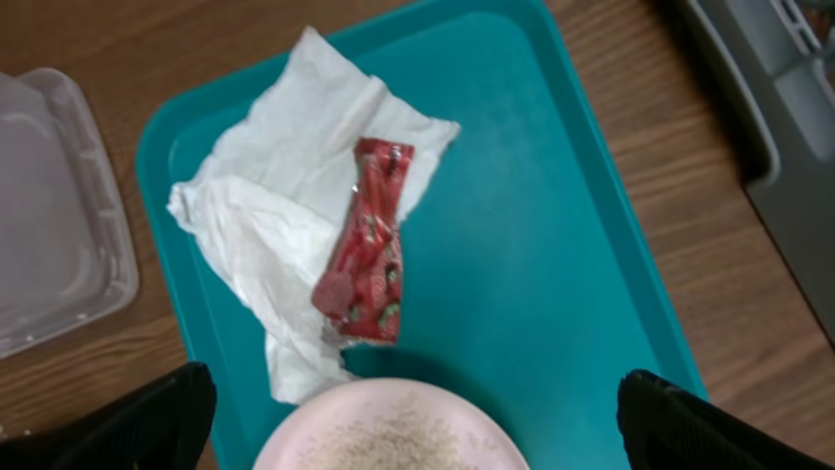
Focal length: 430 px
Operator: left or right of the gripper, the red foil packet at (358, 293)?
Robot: left
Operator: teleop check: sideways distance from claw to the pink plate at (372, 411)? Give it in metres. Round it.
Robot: left 0.03 metres
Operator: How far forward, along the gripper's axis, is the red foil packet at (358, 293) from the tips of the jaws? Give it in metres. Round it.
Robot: 0.13 metres
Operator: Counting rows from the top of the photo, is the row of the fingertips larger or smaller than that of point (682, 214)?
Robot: larger
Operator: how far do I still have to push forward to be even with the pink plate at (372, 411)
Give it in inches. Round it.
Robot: 5 inches
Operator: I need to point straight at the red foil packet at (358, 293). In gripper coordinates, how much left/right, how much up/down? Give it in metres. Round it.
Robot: left 0.03 metres; down 0.06 metres
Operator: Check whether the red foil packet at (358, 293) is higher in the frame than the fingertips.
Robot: yes
